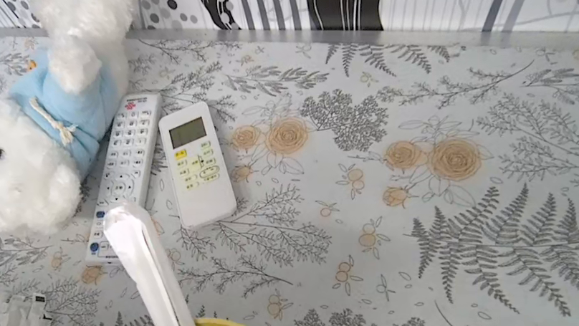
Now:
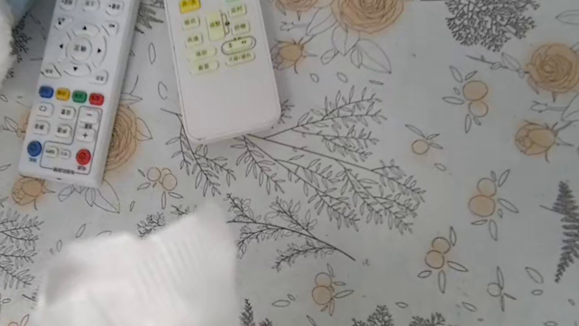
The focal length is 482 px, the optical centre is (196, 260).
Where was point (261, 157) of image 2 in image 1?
[230, 233]
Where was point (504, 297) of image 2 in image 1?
[388, 292]
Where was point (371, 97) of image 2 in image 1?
[293, 189]
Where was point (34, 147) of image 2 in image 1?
[94, 246]
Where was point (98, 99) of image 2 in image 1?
hidden
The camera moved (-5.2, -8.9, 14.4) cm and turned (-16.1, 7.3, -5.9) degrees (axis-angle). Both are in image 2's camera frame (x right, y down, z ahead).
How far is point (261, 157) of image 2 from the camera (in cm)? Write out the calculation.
Same point in image 1: (230, 233)
Lens distortion: small, but non-square pixels can throw off triangulation
Depth by eye ≈ 27.4 cm
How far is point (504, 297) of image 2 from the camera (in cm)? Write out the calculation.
Same point in image 1: (388, 292)
Lens distortion: small
With the camera's turn undone = (388, 292) rotated by (16.1, -7.3, 5.9) degrees = (325, 173)
Parallax in x = 325 - 504 = -179 px
Pixels from centre = 325 - 196 = 129 px
Depth = (focal length * move right - pixels from centre * move ahead) / parallax = (482 * (-5.2) - 129 * 14.4) / (-179) = (-2506.4 - 1857.6) / (-179) = -4364 / (-179) = 24.4 cm
